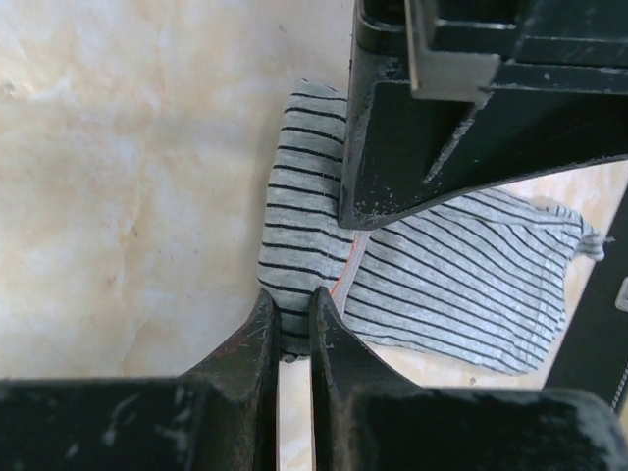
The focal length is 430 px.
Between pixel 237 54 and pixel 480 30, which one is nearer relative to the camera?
pixel 480 30

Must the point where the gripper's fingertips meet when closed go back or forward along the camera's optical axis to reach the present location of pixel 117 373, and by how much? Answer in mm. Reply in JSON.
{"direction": "back", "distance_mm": 19}

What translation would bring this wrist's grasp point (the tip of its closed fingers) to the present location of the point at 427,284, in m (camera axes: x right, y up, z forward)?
(0.058, -0.001, 0.048)

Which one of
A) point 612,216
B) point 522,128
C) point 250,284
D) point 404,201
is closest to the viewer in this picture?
point 522,128

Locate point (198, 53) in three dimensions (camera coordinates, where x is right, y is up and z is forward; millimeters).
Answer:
(-35, 55, 128)

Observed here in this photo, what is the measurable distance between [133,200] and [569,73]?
111 millimetres

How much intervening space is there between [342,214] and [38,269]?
0.09 meters

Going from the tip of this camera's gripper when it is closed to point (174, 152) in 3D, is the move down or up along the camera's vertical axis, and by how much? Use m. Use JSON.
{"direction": "up", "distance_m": 0.047}

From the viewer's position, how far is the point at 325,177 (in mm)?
145

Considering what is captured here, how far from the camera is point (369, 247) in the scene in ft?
0.57

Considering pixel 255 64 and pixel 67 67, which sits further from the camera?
pixel 255 64

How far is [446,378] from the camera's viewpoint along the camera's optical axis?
24.0 centimetres

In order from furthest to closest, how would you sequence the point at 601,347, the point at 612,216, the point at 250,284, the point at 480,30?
the point at 612,216, the point at 601,347, the point at 250,284, the point at 480,30

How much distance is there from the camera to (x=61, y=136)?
0.363 ft

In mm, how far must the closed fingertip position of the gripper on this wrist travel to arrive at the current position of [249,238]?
27

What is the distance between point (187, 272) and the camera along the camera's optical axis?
13.8 centimetres

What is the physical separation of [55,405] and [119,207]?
10.0cm

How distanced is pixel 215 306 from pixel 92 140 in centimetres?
6.5

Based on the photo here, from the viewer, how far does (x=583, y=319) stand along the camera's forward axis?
32.3 cm

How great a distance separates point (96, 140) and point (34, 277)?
0.04 meters

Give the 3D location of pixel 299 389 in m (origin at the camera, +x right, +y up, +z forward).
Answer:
(-0.004, -0.044, 0.121)

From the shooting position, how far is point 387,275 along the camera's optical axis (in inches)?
7.15

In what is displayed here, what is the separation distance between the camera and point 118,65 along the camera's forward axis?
0.12m

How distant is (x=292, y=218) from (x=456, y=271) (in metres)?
0.10

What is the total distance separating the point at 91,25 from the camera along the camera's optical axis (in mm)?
110

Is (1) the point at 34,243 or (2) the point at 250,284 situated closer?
(1) the point at 34,243

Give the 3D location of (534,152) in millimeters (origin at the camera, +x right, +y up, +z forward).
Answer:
(54, 20, 103)
